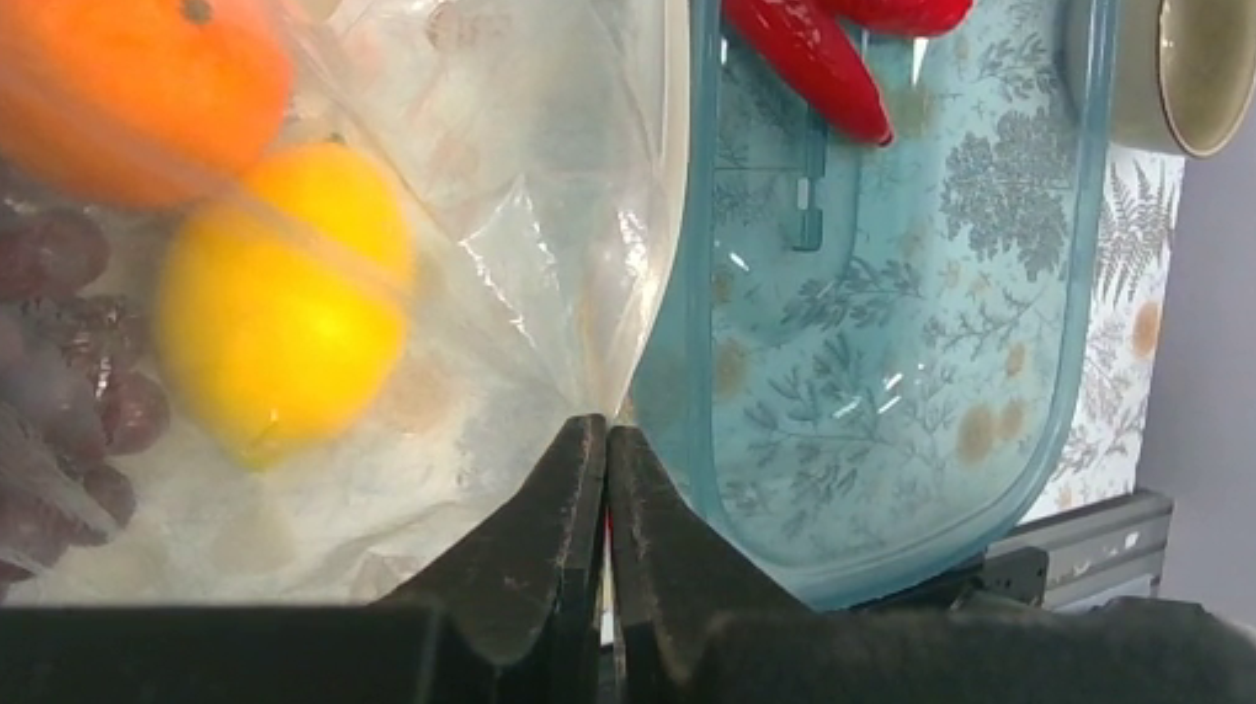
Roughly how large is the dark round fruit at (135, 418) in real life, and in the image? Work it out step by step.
Real size ≈ 2.1 cm
Opposite edges: (135, 372), (135, 451)
Size in pixels = 451 − 372 = 79 px
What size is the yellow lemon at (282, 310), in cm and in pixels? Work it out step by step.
Real size ≈ 7.7 cm
Opposite edges: (173, 388), (407, 223)
Size in pixels = √((407 − 173)² + (388 − 223)²) = 286 px
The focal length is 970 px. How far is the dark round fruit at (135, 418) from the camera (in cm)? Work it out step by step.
Depth = focal length × real size / size in pixels = 970 × 2.1 / 79 = 25.8 cm
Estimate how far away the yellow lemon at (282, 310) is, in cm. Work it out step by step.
Depth = focal length × real size / size in pixels = 970 × 7.7 / 286 = 26.1 cm
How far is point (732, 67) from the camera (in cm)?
39.9
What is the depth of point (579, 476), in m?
0.117
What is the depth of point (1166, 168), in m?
0.669
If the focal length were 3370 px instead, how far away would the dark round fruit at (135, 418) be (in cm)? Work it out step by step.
Depth = focal length × real size / size in pixels = 3370 × 2.1 / 79 = 89.6 cm
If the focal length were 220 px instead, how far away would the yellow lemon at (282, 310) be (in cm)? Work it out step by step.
Depth = focal length × real size / size in pixels = 220 × 7.7 / 286 = 5.9 cm
